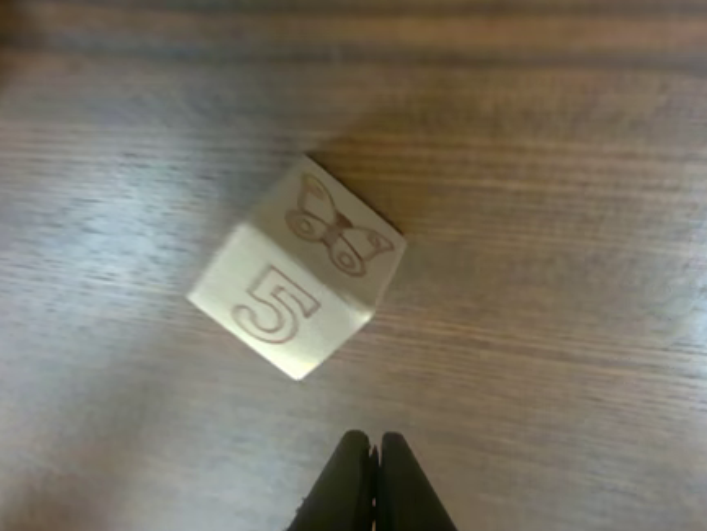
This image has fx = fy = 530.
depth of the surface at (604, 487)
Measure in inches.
About 5.9 inches from the camera.
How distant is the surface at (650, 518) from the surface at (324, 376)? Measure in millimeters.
Roughly 104 millimeters.
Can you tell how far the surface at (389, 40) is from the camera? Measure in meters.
The depth is 0.103 meters.
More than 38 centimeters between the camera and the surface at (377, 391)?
No
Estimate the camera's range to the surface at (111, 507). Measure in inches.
Looks like 10.1 inches.
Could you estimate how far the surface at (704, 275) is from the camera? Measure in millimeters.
About 108 millimeters from the camera.
